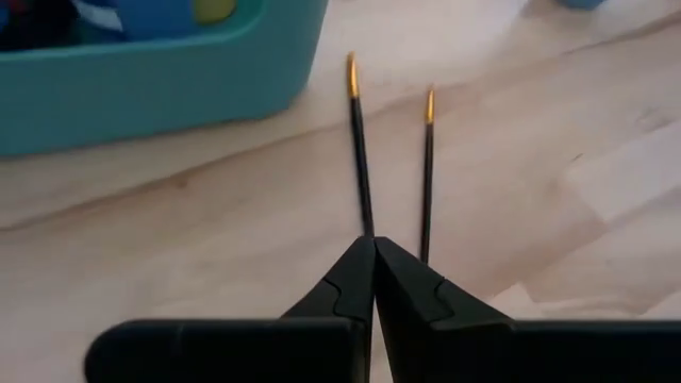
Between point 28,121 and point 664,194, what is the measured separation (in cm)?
38.3

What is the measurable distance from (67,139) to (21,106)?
0.034 metres

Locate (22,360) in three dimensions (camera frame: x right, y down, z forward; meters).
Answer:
(-0.141, 0.073, 0.150)

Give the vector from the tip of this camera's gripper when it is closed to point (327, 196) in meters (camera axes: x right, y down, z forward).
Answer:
(-0.020, -0.018, 0.094)

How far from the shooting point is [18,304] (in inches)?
6.25

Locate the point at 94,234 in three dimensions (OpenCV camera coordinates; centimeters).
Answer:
(-12.9, 2.1, 17.7)

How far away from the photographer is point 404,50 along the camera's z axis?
0.266 metres

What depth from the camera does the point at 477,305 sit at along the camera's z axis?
2.48 inches

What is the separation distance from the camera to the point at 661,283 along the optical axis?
0.207 m

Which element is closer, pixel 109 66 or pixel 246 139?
pixel 109 66

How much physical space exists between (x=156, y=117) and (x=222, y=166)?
43mm

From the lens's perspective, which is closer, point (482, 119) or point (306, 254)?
point (306, 254)

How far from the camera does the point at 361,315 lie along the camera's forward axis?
61 millimetres

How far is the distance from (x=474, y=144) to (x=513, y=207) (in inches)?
1.97

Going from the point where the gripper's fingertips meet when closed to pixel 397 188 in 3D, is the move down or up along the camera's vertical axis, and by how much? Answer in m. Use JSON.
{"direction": "up", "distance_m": 0.023}

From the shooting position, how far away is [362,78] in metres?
0.248

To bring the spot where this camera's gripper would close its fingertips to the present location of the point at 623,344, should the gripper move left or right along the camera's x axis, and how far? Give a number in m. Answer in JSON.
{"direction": "right", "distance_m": 0.018}

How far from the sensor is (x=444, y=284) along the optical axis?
7.2cm

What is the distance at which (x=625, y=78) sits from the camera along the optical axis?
28.7 centimetres

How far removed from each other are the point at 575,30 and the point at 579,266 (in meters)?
0.226

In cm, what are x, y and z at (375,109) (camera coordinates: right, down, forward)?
(2.2, -5.9, 23.7)

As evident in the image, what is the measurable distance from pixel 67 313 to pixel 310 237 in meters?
0.120

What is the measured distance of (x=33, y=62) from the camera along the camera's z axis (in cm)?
13.2

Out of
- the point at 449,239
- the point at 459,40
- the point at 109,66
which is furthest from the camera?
the point at 459,40

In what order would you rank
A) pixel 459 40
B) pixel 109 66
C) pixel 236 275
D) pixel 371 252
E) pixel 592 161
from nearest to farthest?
1. pixel 371 252
2. pixel 109 66
3. pixel 236 275
4. pixel 592 161
5. pixel 459 40

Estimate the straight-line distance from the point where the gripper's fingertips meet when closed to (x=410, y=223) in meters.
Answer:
0.098

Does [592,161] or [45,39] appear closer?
[45,39]
